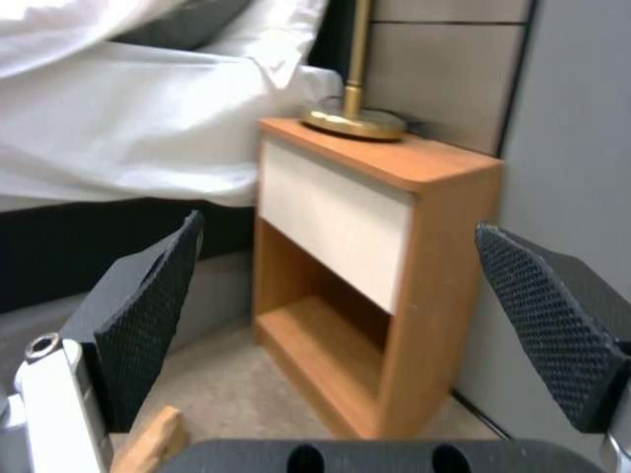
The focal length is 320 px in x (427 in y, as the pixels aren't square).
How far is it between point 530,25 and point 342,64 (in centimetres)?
32.2

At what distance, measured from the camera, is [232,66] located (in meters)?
0.439

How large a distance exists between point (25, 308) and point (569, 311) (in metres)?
0.572

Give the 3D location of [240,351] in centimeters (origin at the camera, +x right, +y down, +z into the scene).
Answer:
(-17.3, 18.6, 70.1)

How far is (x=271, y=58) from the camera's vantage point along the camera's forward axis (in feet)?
1.515

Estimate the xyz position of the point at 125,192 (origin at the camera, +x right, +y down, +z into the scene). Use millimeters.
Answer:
(-255, -45, 419)

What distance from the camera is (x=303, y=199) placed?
0.562 m

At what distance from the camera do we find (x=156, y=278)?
0.087 metres

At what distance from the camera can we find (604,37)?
48.5 centimetres

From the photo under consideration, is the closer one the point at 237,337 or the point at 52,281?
the point at 52,281

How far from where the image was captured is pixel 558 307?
83 mm

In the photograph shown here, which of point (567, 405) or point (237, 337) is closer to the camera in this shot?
point (567, 405)

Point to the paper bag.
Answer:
(154, 440)

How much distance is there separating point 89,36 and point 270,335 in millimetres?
496

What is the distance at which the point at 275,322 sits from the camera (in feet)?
2.285

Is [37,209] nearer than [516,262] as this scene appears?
No

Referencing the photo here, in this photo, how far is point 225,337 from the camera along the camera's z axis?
71.4cm

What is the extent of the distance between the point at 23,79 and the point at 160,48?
13.5 cm
